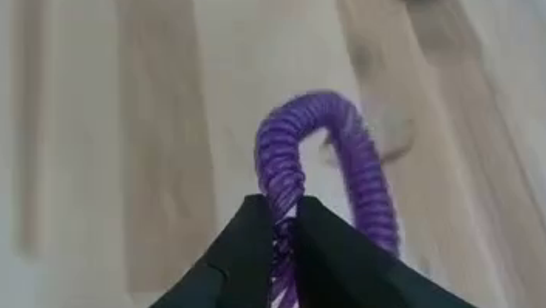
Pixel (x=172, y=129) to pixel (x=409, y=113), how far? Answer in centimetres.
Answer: roughly 12.9 cm
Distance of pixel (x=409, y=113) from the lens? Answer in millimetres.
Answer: 282 mm, roughly.
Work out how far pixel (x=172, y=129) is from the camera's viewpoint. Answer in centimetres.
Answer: Roughly 26.6 cm from the viewpoint.
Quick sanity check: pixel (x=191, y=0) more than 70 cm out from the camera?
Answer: No.
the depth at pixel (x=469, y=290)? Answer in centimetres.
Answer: That's 24.8 cm.
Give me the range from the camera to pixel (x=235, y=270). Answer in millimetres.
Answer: 72 mm, roughly.
